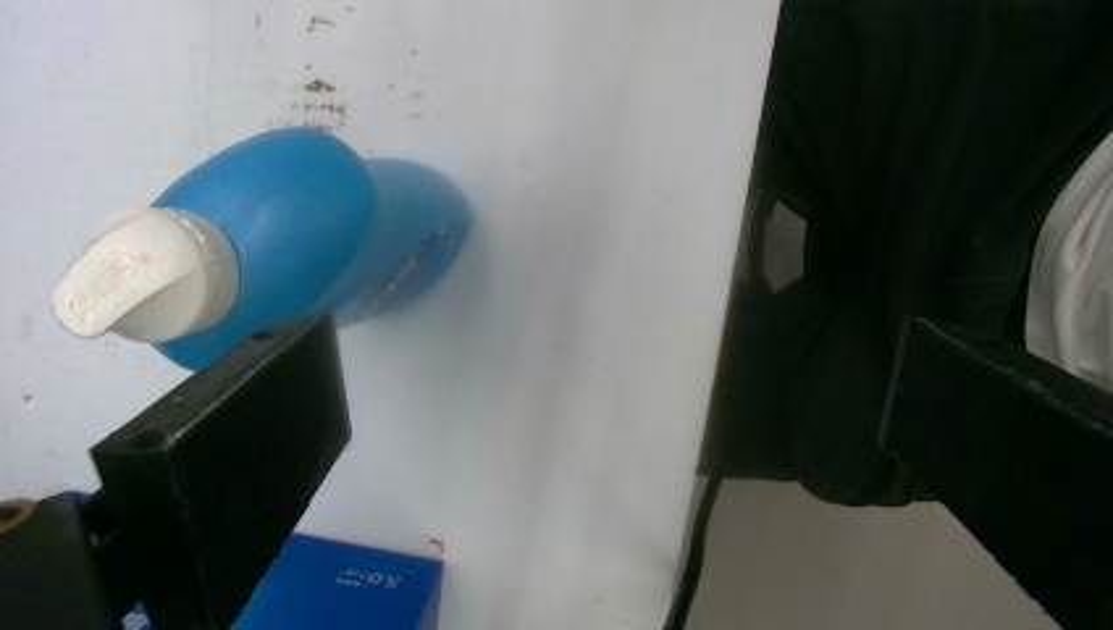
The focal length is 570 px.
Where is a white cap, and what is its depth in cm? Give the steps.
Pixel: (148, 287)
Edges: (142, 339), (152, 208)
Apparent size = sqrt((152 - 142)^2 + (339 - 208)^2) = 131 px
True size: about 3.2 cm
Depth = focal length * true size / apparent size = 570 * 3.2 / 131 = 13.9 cm
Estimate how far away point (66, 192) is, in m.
0.328
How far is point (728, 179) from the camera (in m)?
0.307
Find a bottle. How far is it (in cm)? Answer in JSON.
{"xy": [295, 229], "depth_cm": 16.0}
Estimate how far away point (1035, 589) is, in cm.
6.9
